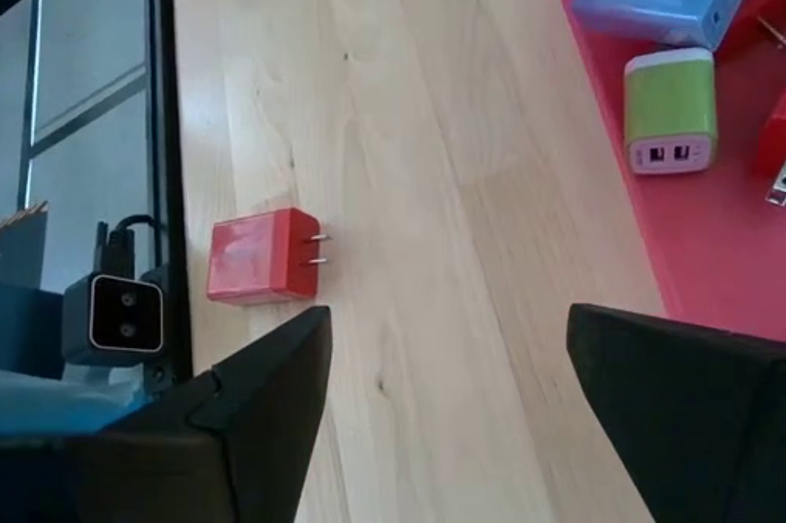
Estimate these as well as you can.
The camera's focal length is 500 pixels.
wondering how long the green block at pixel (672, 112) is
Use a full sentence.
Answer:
Tip to tip, the green block at pixel (672, 112) measures about 2 in.
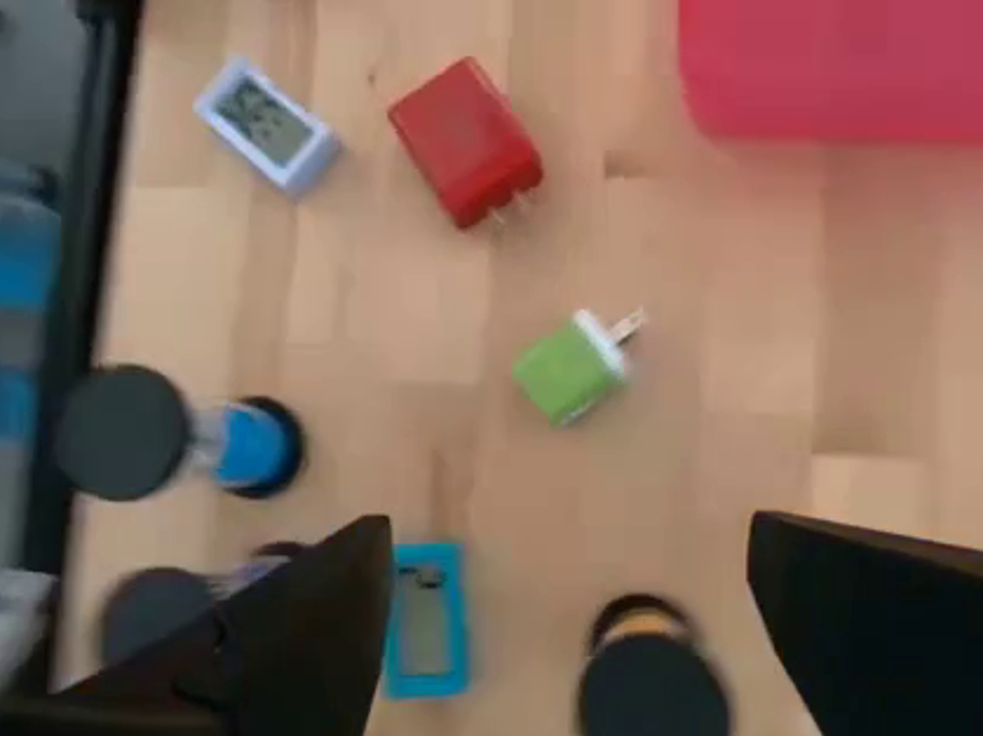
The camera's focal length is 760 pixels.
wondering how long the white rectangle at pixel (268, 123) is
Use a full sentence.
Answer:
Tip to tip, the white rectangle at pixel (268, 123) measures about 3 in.
